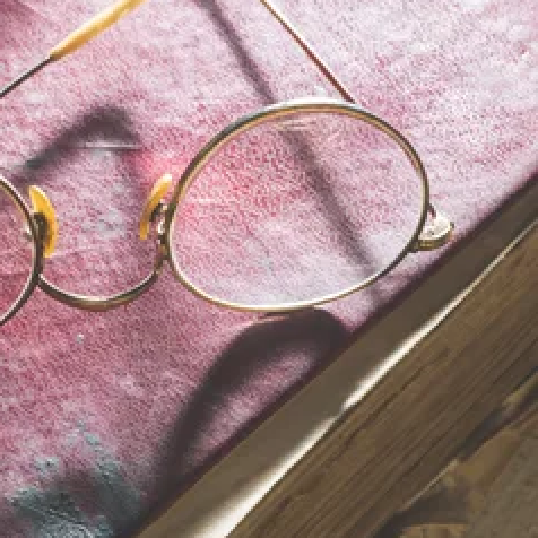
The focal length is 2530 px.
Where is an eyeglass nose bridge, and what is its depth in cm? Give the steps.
Position in the image: (145, 229)
Edge pixels: (39, 276), (163, 229)
Span in pixels = sqrt((163 - 39)^2 + (276 - 229)^2) = 133 px
Actual span ≈ 2.3 cm
Distance = focal length * actual span / span in pixels = 2530 * 2.3 / 133 = 43.8 cm
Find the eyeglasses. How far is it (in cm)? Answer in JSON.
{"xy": [200, 222], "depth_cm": 44.4}
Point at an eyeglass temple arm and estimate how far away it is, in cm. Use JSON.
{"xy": [59, 53], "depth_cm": 45.1}
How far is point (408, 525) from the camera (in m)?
0.533
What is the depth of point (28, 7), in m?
0.473
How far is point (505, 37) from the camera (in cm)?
47.7
